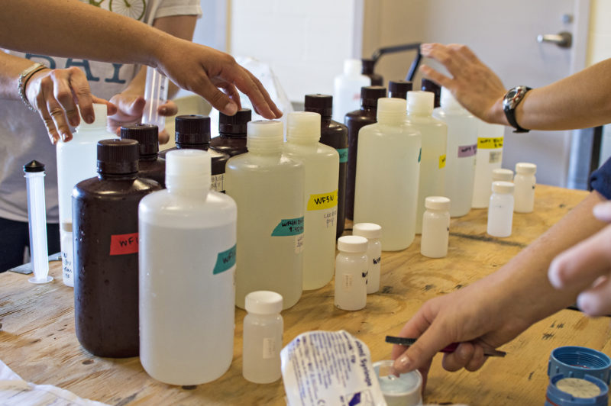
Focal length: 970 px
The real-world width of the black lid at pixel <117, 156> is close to 0.039 meters.
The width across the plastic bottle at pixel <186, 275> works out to 0.084 meters.
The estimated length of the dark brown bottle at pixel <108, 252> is 0.207 meters.
